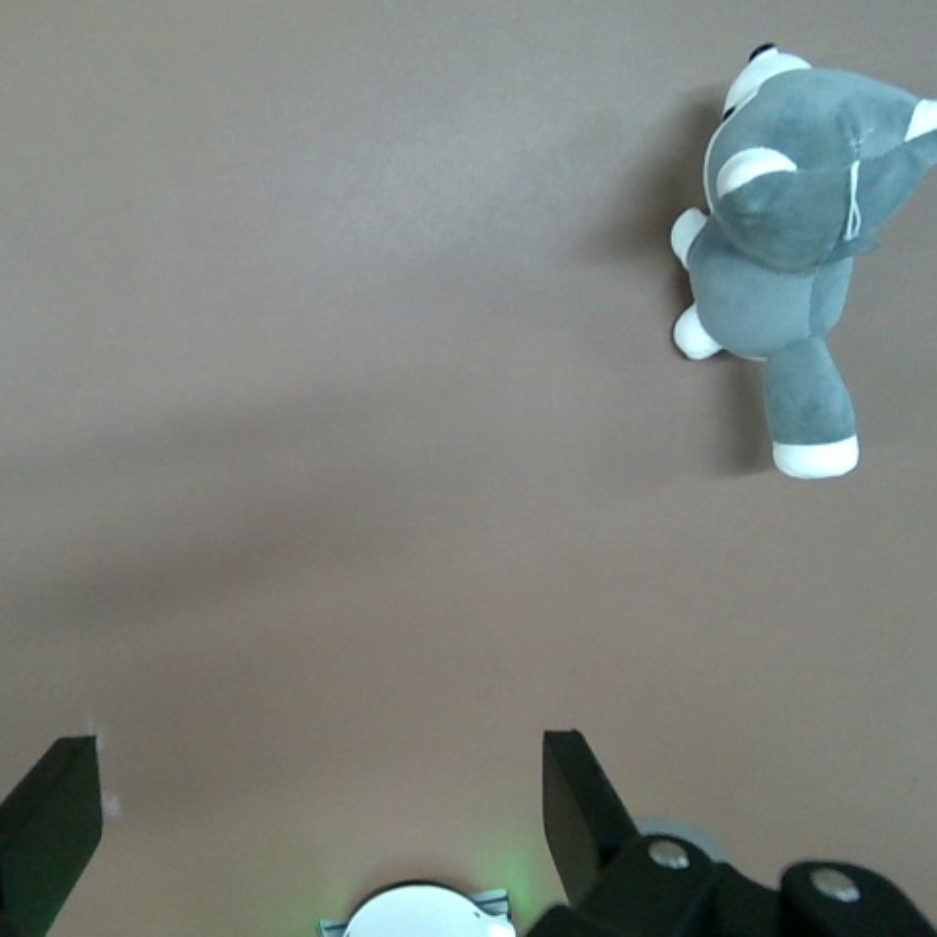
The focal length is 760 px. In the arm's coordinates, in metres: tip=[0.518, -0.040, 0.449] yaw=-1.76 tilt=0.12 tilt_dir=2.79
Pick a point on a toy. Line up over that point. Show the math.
Toy: at (820, 151)
Spot straight below the gripper: (362, 417)
Error right in the image ~ 0.259 m
Error up in the image ~ 0.171 m
Image right, in the arm's axes = (cos(yaw), sin(yaw)) = (cos(-1.76), sin(-1.76)) = (-0.188, -0.982)
Image up, in the arm's axes = (-sin(yaw), cos(yaw)) = (0.982, -0.188)
Move = error right * image right + error up * image up = 0.259 * (-0.188, -0.982) + 0.171 * (0.982, -0.188) = (0.119, -0.286) m
New position = tip + move = (0.518, -0.040) + (0.119, -0.286) = (0.637, -0.326) m
Distance to move = sqrt(0.119**2 + (-0.286)**2) = 0.310 m
Lined up before moving (within 0.02 m)? 0.310 >= 0.02, so no
